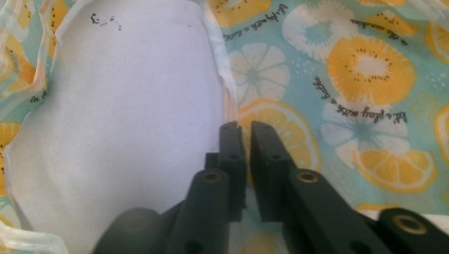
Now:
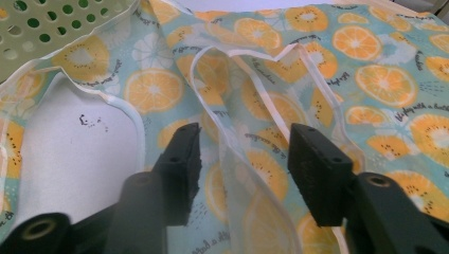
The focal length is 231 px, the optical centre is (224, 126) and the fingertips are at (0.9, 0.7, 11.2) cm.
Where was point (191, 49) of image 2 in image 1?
out of view
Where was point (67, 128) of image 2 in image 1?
[77, 27]
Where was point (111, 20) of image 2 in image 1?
out of view
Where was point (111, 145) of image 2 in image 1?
[125, 43]
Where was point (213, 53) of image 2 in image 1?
out of view
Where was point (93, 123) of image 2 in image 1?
[106, 21]
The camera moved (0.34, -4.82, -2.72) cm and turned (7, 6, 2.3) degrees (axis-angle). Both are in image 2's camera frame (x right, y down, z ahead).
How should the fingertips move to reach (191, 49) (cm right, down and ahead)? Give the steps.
In image 1: out of view, so can't triangulate
Depth ≈ 20.5 cm
Right of the camera = (x - centre x) × depth / focal length = (191 - 224) × 20.5 / 231 = -2.9 cm
Down from the camera = (y - centre y) × depth / focal length = (49 - 126) × 20.5 / 231 = -6.8 cm
From the fingertips = (right, down, depth) - fingertips = (-2.9, -6.8, 20.5) - (0.9, 0.7, 11.2) = (-3.8, -7.5, 9.3) cm
If I closed now, would that point be between the fingertips? no
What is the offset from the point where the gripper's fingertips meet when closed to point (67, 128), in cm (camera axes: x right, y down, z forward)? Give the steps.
In image 1: (77, 27)
Lens distortion: small
Corrected for the turn = (77, 27) rotated by (-7, -6, -2.3) degrees = (45, 59)
Shift in y = 59 - 128 = -69 px
Pixels from centre = 59 - 126 = -67 px
Depth = (focal length × move down - pixels from centre × move ahead) / shift = (231 × (-4.82) - (-67) × (-2.72)) / (-69) = (-1113.42 - 182.24) / (-69) = -1295.66 / (-69) = 18.8 cm
Right of the camera = (x - centre x) × depth / focal length = (67 - 224) × 18.8 / 231 = -12.8 cm
Down from the camera = (y - centre y) × depth / focal length = (128 - 126) × 18.8 / 231 = 0.2 cm
From the fingertips = (right, down, depth) - fingertips = (-12.8, 0.2, 18.8) - (0.9, 0.7, 11.2) = (-13.7, -0.5, 7.6) cm
If I closed now, would that point be between the fingertips? no
